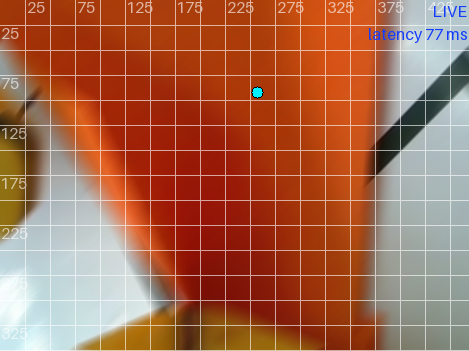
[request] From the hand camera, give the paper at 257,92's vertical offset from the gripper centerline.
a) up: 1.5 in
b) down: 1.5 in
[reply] a
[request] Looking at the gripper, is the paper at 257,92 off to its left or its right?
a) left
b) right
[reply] b
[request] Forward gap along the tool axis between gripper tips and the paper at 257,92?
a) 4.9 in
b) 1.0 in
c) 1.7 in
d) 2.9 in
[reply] b
